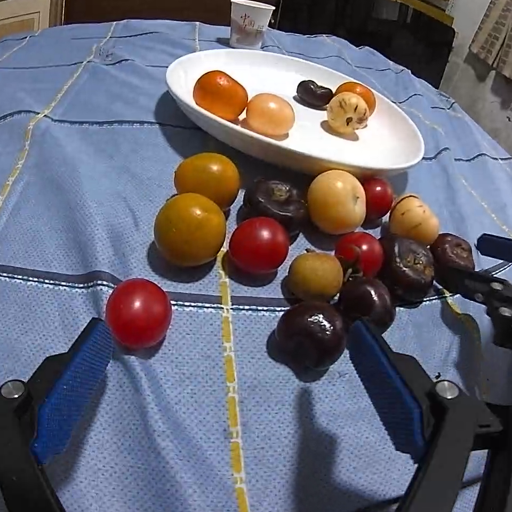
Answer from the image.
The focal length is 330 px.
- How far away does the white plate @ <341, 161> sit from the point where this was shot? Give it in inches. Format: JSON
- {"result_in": 7.9}
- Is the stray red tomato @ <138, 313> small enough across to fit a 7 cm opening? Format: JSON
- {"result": true}
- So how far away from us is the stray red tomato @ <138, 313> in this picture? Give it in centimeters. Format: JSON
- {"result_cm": 12.6}
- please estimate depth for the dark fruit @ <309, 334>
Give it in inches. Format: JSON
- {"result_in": 5.2}
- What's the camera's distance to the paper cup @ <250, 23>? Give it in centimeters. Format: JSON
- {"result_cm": 44.2}
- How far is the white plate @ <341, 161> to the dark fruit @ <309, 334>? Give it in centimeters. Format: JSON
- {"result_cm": 11.8}
